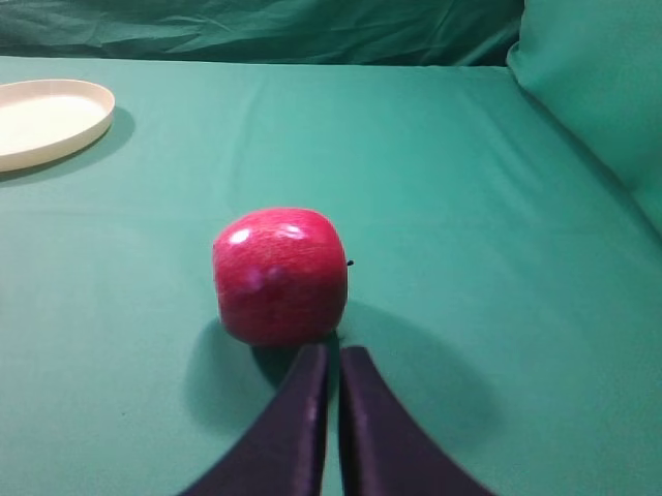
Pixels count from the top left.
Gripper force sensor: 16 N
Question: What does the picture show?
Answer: A shiny red apple sits on a green surface in front of a dark gripper, with a pale round plate partly visible at the upper left.

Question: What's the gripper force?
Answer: 16 N

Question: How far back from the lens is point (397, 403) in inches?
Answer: 3.6

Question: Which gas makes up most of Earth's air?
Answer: Nitrogen

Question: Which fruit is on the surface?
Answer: Apple

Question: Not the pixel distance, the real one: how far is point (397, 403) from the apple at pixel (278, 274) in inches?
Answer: 6.1

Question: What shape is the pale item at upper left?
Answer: Round and flat

